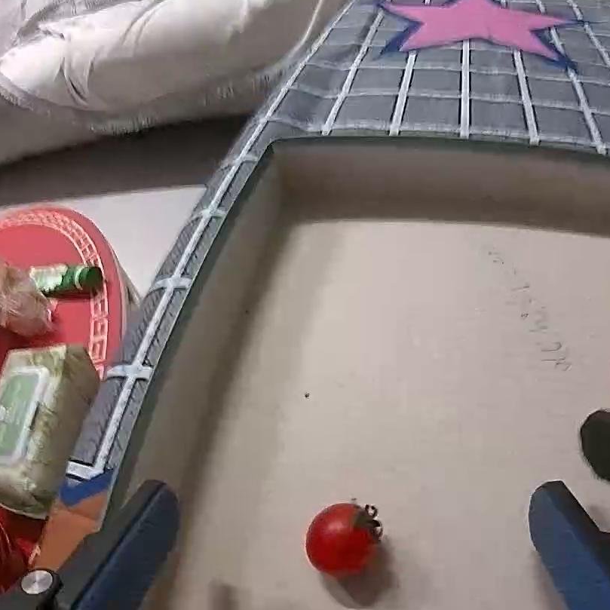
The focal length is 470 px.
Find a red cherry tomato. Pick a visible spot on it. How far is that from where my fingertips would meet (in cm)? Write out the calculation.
Where the fingertips would meet: pixel (352, 476), depth ≈ 13.1 cm
Red cherry tomato: pixel (341, 536), depth ≈ 11.4 cm
Forward = object depth − fingertip depth = 11.4 − 13.1 = -1.7 cm
Right of the fingertips ≈ -0.3 cm
Down from the fingertips ≈ 1.2 cm
Straight-line distance = √(forward² + right² + down²) = √((-1.7)² + (-0.3)² + 1.2²) = 2.1 cm
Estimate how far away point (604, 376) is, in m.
0.15
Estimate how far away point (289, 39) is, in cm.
79.1
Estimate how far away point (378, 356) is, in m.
0.16
